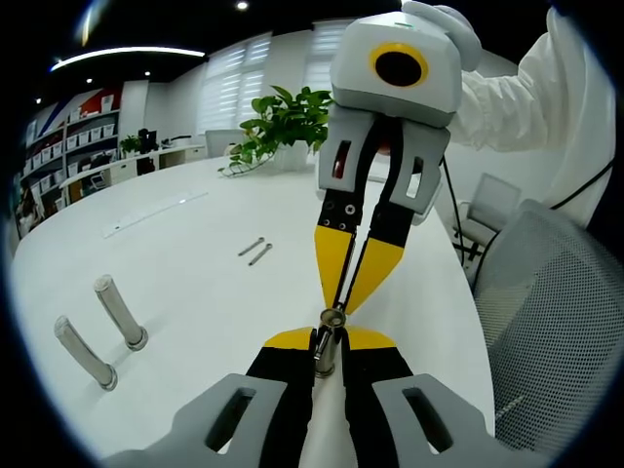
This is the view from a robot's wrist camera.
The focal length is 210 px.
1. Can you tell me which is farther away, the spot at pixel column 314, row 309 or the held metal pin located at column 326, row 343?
spot at pixel column 314, row 309
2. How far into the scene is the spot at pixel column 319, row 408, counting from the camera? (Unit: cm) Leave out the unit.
10.2
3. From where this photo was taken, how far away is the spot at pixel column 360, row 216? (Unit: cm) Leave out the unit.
11.4
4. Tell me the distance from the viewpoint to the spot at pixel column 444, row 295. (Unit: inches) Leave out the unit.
8.6
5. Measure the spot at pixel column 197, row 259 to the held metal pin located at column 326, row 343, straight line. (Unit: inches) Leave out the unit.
7.9
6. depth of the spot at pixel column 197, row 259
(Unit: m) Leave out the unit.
0.221
